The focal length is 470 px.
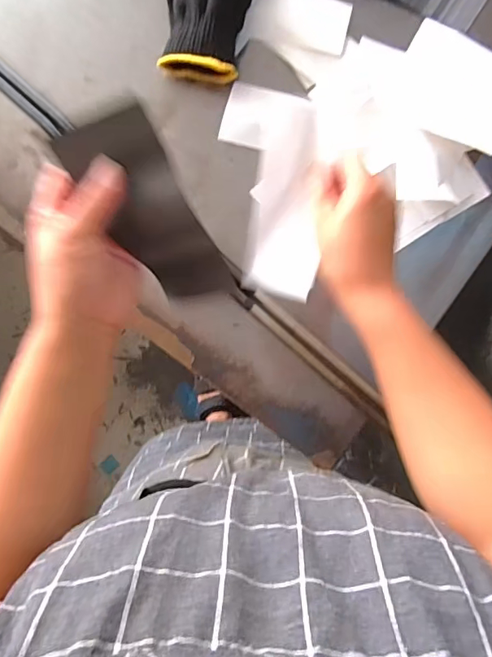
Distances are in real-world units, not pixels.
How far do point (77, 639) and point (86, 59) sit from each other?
0.533 meters

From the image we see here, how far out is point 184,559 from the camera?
0.762ft

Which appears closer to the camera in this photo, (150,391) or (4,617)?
(4,617)

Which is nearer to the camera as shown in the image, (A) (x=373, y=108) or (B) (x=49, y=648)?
(B) (x=49, y=648)

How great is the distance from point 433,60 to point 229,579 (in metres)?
0.525

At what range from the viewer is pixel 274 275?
16.79 inches

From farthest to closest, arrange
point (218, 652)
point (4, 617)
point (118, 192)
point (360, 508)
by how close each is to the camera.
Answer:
point (118, 192) > point (360, 508) > point (4, 617) > point (218, 652)

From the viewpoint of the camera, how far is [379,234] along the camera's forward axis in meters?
0.346

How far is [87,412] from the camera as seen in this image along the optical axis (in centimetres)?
33.3

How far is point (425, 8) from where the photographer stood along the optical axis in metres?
0.485

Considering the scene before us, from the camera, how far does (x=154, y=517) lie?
0.837 ft

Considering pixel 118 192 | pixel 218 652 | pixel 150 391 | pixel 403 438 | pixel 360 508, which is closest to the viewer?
pixel 218 652

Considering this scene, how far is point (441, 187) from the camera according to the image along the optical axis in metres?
0.462

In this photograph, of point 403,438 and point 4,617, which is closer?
point 4,617

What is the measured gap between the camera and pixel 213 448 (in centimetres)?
50.5

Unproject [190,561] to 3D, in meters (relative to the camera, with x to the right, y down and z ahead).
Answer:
(-0.026, 0.110, 0.232)

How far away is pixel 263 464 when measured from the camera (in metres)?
0.442

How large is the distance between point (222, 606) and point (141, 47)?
0.535m

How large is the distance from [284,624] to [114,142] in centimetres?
28.3

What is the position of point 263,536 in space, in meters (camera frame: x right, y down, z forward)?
(0.009, 0.107, 0.250)

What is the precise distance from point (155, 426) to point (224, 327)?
0.864 metres

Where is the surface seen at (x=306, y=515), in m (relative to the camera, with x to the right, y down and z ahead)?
(0.035, 0.105, 0.268)

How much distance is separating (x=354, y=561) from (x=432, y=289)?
1.080 feet
